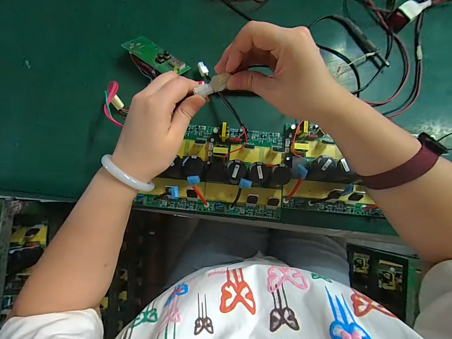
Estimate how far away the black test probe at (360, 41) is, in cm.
39.5
